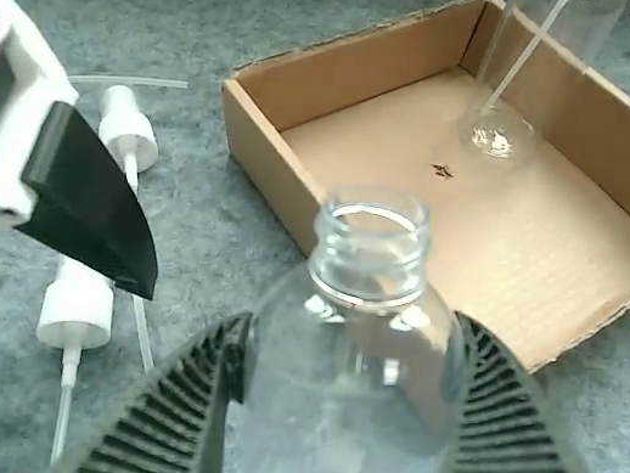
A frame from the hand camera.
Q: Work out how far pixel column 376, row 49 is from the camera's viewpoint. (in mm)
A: ~264 millimeters
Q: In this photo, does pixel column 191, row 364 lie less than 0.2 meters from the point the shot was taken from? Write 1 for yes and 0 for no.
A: 1
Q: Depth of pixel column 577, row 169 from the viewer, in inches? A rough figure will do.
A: ~11 inches
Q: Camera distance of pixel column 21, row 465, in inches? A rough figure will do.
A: ~7 inches
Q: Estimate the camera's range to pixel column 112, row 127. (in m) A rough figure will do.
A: ~0.23 meters
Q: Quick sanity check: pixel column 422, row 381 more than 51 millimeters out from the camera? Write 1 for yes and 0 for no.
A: 1
